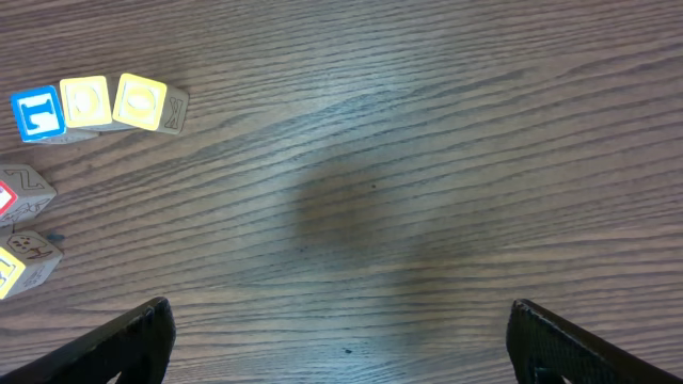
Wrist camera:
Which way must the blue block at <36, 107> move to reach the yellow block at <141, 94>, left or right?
Right

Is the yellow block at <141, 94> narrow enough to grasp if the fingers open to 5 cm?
Yes

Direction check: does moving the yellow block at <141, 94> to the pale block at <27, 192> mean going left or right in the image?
Left

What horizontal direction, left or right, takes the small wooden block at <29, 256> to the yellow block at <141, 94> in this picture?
Right

